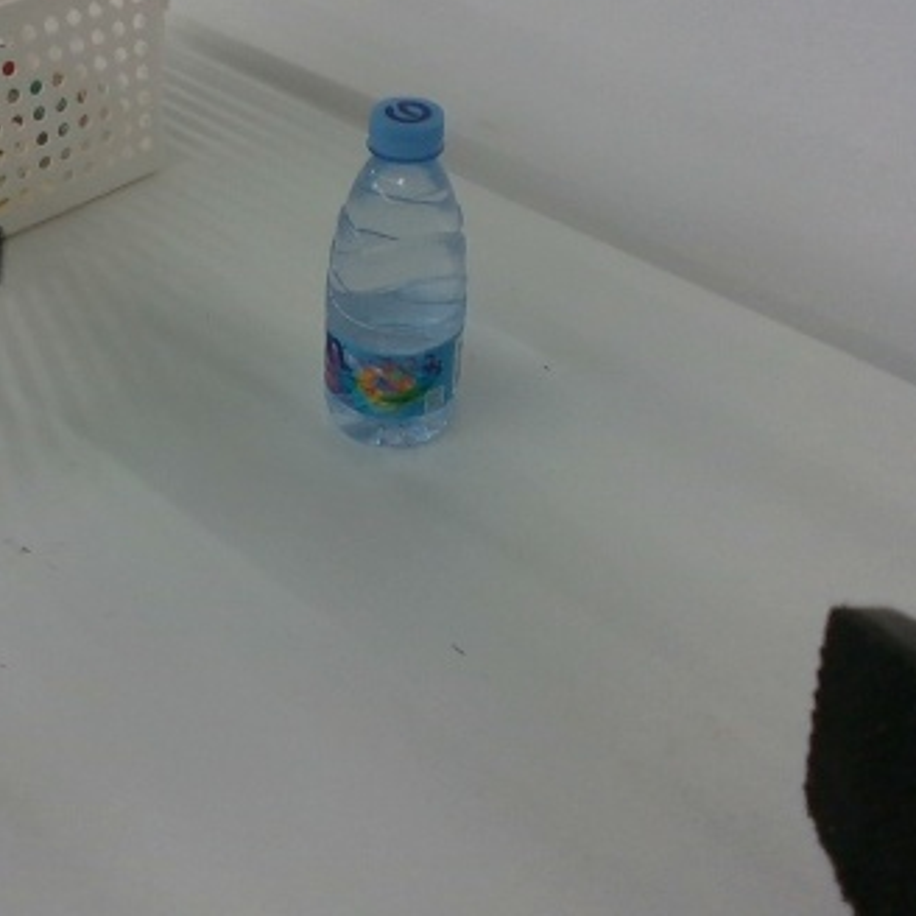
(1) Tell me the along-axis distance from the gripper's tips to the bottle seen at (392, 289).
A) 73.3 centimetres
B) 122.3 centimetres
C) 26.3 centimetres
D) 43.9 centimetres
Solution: D
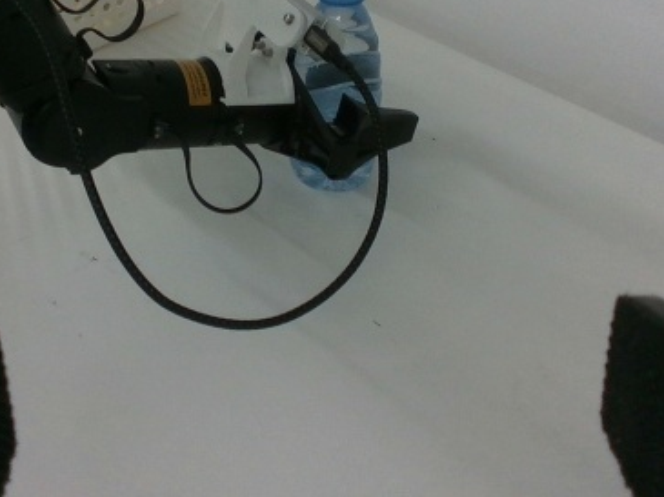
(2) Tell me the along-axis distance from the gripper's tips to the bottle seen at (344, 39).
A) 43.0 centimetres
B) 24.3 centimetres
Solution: A
